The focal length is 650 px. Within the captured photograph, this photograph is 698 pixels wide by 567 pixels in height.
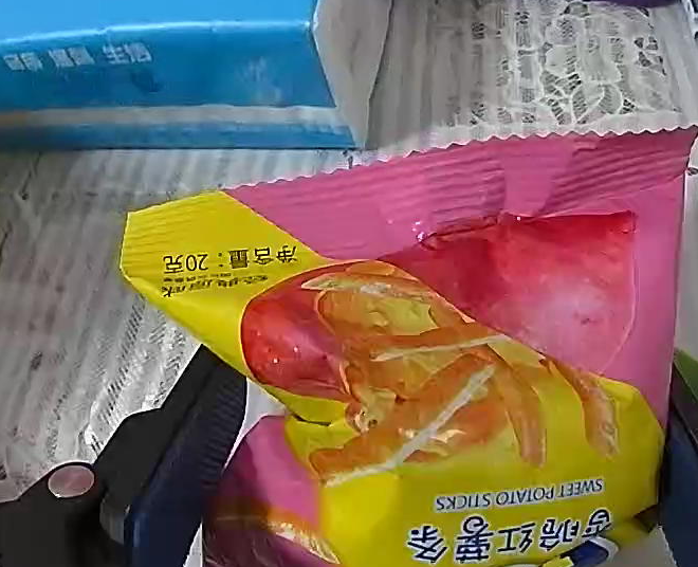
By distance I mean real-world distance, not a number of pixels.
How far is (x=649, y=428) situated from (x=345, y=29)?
0.412 feet

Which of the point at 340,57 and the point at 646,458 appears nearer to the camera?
the point at 646,458

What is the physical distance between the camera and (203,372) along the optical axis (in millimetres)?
101

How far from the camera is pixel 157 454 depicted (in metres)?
0.09

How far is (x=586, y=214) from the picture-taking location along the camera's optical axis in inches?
3.98

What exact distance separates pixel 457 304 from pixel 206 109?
0.12 meters

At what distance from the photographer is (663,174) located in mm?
100

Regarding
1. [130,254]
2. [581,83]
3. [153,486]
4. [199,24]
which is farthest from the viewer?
[581,83]

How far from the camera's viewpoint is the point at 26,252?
0.20m

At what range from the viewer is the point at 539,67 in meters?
0.19

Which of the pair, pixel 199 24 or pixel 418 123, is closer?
pixel 199 24

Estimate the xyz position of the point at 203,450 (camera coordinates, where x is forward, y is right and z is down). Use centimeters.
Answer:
(9.6, -2.2, 2.6)

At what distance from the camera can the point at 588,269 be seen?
0.316ft

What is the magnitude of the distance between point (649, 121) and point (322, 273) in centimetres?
12.7

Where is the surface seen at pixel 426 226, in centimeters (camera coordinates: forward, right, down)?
(10.5, 1.3, -0.9)

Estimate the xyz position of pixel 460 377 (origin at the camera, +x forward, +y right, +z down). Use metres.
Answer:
(0.089, 0.015, 0.013)

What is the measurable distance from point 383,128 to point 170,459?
13.3 cm

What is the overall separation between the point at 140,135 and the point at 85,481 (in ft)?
0.48

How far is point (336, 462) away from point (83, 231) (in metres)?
0.15

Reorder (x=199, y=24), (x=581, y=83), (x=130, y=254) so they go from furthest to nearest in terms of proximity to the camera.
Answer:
(x=581, y=83) > (x=199, y=24) > (x=130, y=254)

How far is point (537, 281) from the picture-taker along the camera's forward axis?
0.10 m

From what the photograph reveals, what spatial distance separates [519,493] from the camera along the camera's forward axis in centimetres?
8.4

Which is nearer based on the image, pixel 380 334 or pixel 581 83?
pixel 380 334
